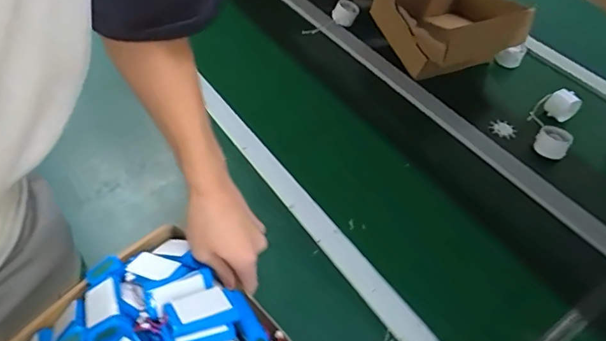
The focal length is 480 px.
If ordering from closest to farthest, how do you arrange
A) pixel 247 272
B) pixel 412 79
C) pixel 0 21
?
pixel 0 21, pixel 247 272, pixel 412 79

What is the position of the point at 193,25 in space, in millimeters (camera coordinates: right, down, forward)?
(-99, -131, 427)

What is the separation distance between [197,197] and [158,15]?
176mm

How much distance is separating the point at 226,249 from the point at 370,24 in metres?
0.690

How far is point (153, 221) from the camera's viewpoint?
0.720m

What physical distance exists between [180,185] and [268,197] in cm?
13.8

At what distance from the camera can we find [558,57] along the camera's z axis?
3.274 ft

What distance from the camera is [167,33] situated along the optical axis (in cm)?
42.8

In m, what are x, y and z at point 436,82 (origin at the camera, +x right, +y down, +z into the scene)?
(0.284, -0.187, 1.024)

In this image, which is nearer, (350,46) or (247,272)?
(247,272)

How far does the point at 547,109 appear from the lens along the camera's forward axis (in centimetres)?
89.0

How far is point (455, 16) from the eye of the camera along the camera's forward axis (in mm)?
1026

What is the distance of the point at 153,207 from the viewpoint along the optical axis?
0.723m

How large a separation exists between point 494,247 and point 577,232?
0.138m

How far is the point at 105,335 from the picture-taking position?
438 mm

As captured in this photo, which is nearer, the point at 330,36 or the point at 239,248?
the point at 239,248

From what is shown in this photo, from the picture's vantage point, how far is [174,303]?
0.452 metres

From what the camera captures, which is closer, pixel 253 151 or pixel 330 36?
pixel 253 151

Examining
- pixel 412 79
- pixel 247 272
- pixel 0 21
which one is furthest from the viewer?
pixel 412 79

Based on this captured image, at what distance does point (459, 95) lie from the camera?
3.227ft

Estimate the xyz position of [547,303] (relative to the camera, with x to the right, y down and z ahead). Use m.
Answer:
(0.319, 0.173, 0.640)

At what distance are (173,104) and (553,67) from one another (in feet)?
2.777

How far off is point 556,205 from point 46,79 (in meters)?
0.707
